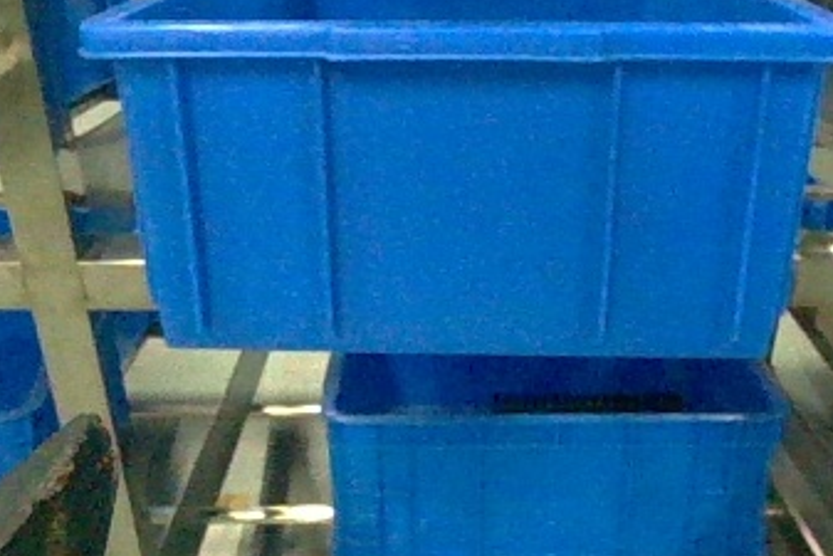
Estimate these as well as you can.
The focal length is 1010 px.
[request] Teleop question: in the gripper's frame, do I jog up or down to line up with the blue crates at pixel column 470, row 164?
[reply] down
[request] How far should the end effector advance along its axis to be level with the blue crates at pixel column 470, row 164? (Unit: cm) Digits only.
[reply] 34.0
